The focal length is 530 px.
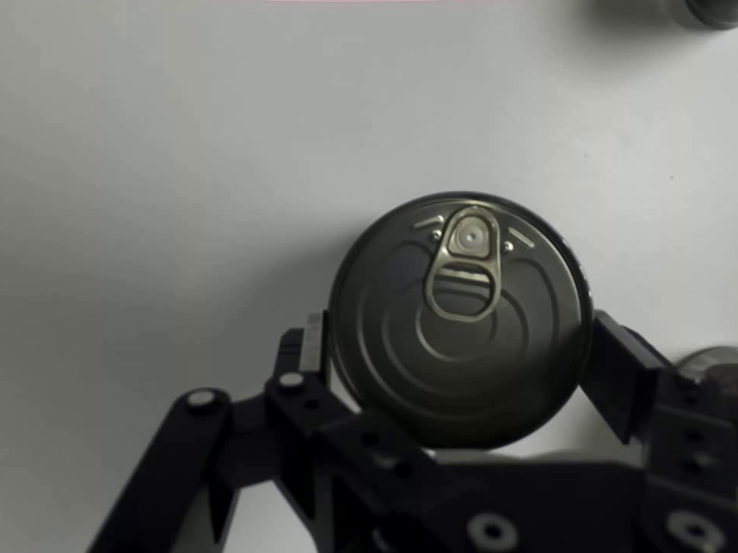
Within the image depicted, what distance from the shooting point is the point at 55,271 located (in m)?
0.272

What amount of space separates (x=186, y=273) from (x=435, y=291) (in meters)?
0.167

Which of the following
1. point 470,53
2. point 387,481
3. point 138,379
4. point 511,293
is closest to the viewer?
point 387,481

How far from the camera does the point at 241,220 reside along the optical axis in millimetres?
268

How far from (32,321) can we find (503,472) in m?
0.275

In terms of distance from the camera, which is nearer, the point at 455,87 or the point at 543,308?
the point at 543,308

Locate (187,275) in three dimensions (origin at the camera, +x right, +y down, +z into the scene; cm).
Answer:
(-9.4, -0.1, 27.1)

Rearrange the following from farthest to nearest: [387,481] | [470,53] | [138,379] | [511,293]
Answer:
[138,379], [470,53], [511,293], [387,481]

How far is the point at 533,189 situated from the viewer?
26.4 cm

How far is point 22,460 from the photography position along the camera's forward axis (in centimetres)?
28.4

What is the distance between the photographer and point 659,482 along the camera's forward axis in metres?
0.082

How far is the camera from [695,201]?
0.263 metres

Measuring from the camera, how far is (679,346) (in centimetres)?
27.1

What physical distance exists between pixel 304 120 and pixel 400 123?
0.048 metres

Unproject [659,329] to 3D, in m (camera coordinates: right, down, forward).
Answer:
(0.146, 0.027, 0.270)

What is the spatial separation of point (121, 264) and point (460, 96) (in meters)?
0.193

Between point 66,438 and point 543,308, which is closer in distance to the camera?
point 543,308

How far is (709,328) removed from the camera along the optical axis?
270 mm

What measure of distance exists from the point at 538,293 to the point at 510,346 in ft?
0.054

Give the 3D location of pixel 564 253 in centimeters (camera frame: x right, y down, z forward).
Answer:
(5.5, -0.6, 14.9)

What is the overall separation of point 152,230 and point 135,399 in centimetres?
9.1

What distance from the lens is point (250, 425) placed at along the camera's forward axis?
0.112m

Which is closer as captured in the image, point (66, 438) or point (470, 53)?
point (470, 53)
